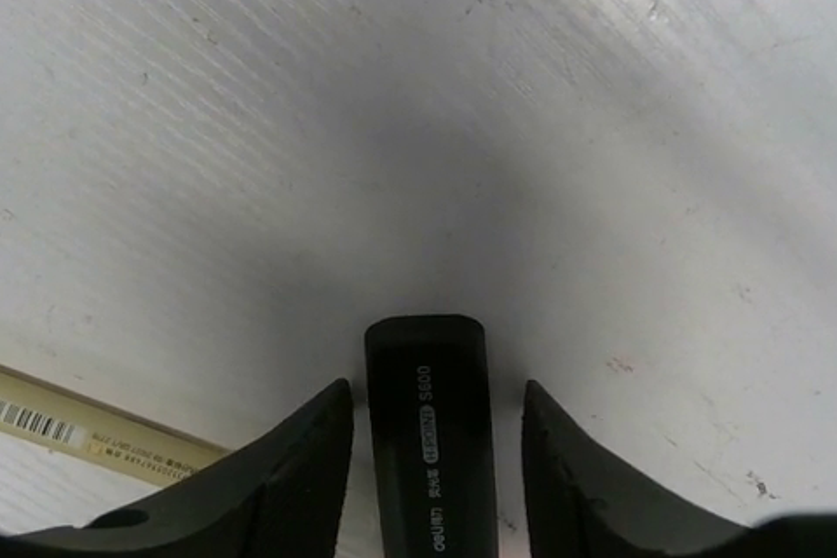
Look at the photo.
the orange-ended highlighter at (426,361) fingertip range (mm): 17
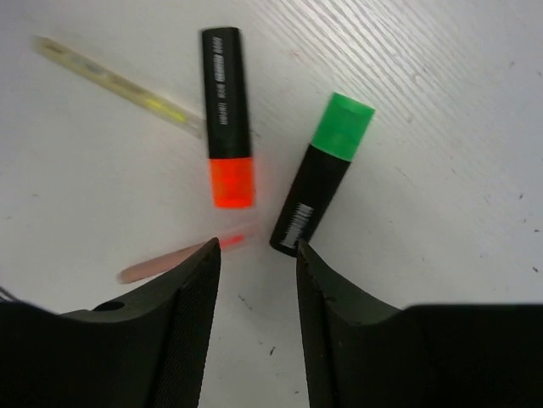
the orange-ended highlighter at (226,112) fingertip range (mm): 88
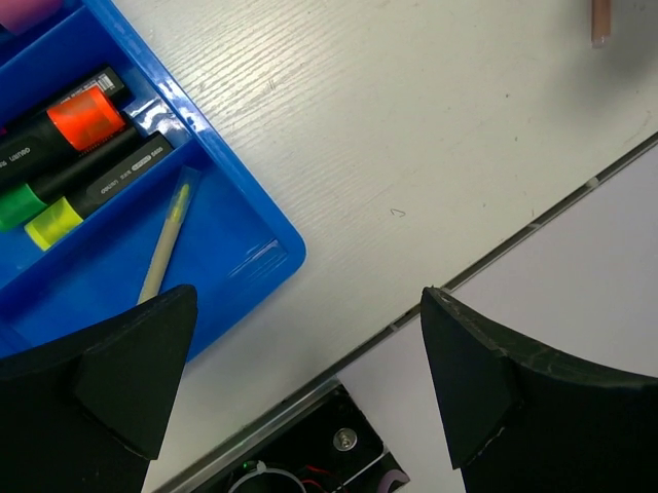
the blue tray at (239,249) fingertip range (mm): 155
